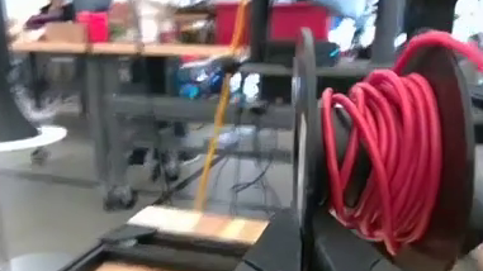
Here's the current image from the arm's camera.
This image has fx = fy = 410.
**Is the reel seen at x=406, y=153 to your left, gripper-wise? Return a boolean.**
false

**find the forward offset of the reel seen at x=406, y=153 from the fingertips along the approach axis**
0.9 cm ahead.

